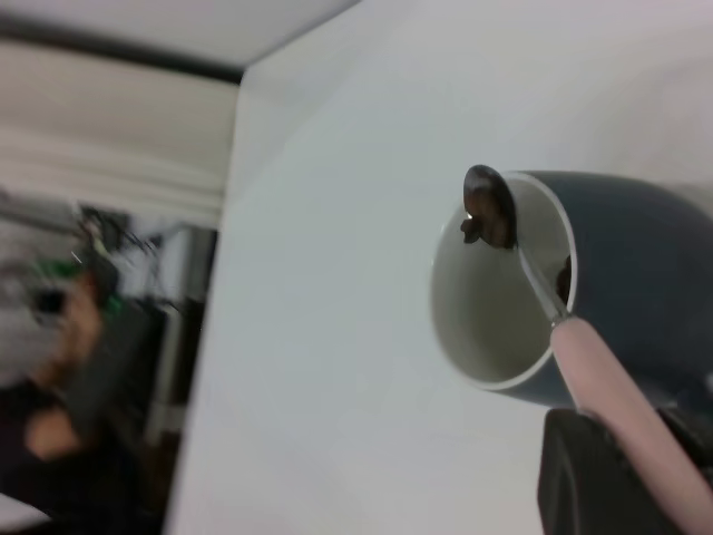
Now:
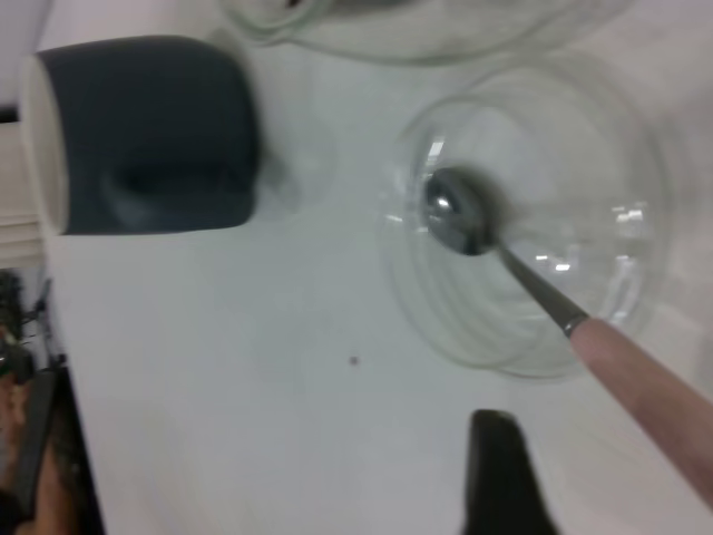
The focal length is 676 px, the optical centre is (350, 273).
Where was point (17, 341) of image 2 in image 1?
[107, 254]
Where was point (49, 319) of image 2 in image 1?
[162, 259]
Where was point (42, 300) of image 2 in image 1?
[161, 237]
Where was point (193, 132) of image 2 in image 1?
[680, 330]
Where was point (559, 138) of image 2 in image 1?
out of view
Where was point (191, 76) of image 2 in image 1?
[692, 255]
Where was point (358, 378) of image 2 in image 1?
out of view
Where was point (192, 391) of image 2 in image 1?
[406, 500]
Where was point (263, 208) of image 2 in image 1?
hidden
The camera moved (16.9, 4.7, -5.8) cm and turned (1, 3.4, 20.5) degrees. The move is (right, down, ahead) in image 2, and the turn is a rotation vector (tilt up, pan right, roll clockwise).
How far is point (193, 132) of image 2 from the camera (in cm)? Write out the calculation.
Match in image 1: (680, 330)
Lens distortion: small
With the camera's turn undone = (680, 330) rotated by (-1, -3.4, -20.5) degrees = (634, 231)
Shift in x = 634 - 193 = 441 px
Pixels from centre = 634 - 350 = 284 px
Depth = (focal length * move right - pixels from centre * move ahead) / shift = (676 * 16.9 - 284 * (-5.8)) / 441 = (11424.4 - (-1647.2)) / 441 = 13071.6 / 441 = 29.6 cm
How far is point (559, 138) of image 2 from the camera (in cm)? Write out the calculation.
Match in image 1: out of view, so can't triangulate
Depth: about 18.5 cm
